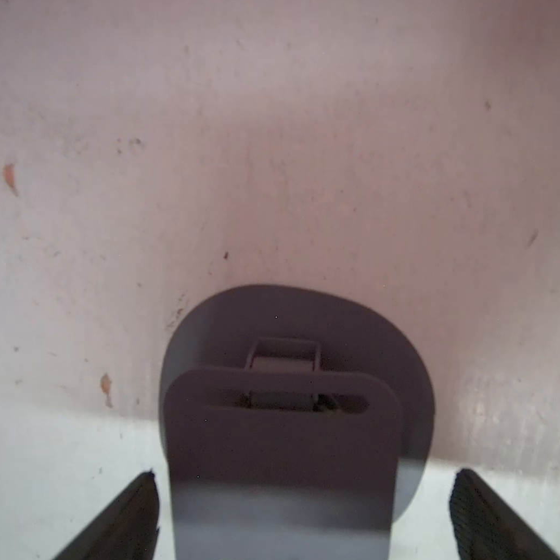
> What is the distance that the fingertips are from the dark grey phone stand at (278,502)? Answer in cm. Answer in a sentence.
The gap from the gripper tips to the dark grey phone stand at (278,502) is around 1.6 centimeters.
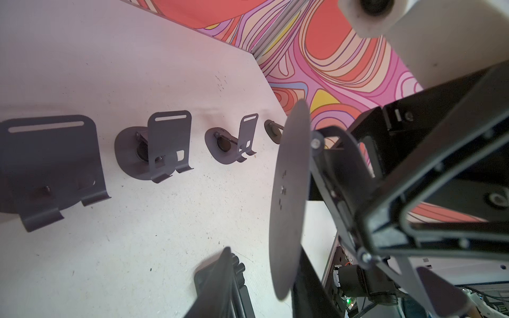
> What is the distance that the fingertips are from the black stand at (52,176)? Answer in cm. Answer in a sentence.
The gap from the gripper tips to the black stand at (52,176) is around 18.8 centimeters.
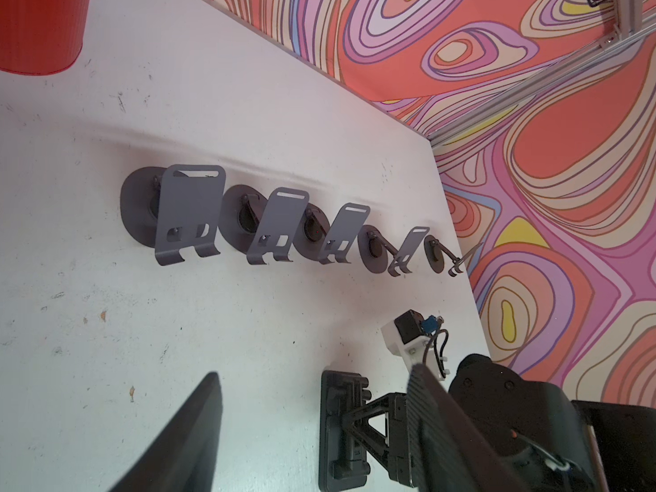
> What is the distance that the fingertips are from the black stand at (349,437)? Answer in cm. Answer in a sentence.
The gap from the gripper tips to the black stand at (349,437) is around 32.2 centimeters.
